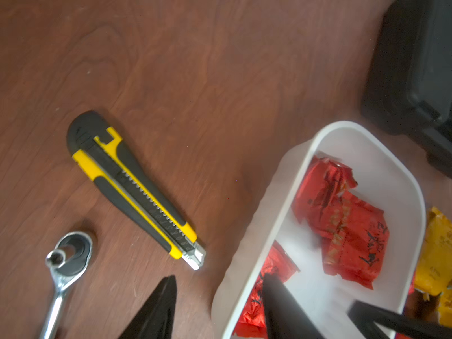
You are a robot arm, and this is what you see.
Prompt: Would rotating the camera to the left push the ratchet further from the centre of view?
Response: no

Prompt: Would a person facing the camera need to reach to their left to get the ratchet?
Response: no

